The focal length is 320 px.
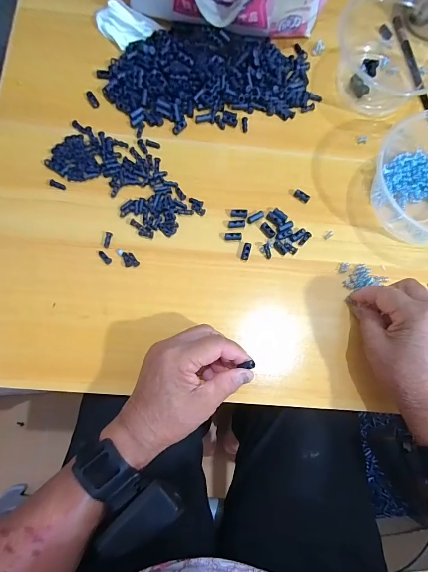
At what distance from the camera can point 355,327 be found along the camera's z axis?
13.22 inches

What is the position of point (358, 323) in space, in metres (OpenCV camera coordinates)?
(0.153, 0.043, 0.334)

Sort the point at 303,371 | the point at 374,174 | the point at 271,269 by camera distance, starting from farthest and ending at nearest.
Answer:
the point at 374,174
the point at 271,269
the point at 303,371

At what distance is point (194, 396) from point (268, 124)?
13.36 inches

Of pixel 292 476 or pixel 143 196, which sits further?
pixel 143 196

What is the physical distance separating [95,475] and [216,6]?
1.587 feet

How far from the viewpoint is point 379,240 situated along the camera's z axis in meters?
0.378

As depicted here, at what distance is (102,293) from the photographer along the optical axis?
35.4cm

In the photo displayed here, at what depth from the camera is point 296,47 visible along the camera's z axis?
1.530 feet

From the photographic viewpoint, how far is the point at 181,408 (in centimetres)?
25.5

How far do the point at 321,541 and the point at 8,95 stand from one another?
605 mm

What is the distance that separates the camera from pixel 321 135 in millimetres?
423

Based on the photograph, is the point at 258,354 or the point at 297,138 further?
the point at 297,138

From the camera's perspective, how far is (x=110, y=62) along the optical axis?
17.60 inches

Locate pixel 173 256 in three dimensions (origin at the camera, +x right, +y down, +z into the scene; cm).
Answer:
(-4.4, -2.7, 37.2)

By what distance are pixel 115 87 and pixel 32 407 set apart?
2.272 feet

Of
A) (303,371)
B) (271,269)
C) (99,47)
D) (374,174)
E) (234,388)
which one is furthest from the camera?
(99,47)

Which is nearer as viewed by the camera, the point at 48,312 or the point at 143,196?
the point at 48,312

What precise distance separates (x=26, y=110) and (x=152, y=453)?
0.407 metres

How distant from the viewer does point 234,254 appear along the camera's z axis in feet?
1.222

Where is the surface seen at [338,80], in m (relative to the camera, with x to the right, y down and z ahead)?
(0.158, -0.247, 0.451)

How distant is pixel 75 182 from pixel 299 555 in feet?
1.566

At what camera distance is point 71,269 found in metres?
0.359
